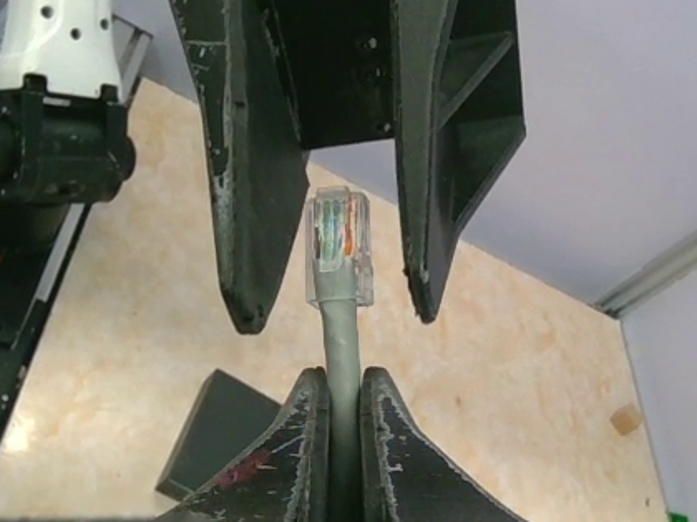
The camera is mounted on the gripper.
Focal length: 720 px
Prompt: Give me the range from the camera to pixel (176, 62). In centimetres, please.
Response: Roughly 79 cm from the viewpoint.

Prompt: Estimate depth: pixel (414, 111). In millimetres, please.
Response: 133 mm.

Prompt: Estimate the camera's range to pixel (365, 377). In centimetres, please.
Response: About 13 cm from the camera.

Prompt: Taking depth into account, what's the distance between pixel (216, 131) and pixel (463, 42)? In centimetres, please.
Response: roughly 7 cm

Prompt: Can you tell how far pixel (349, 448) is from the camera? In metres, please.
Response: Pixel (349, 448) sits about 0.12 m away.

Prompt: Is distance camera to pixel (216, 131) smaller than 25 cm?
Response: Yes

